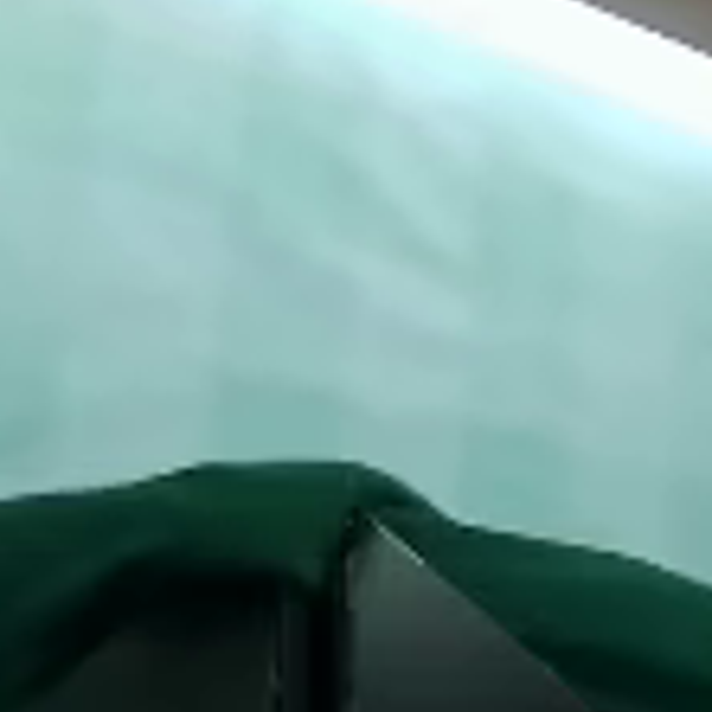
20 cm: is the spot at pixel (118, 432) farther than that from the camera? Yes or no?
yes
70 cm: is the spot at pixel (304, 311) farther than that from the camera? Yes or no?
no
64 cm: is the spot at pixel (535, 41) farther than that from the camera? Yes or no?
no
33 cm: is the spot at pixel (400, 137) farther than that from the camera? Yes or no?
yes
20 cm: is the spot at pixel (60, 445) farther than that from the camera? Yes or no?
yes
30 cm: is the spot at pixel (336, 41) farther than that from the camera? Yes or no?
yes
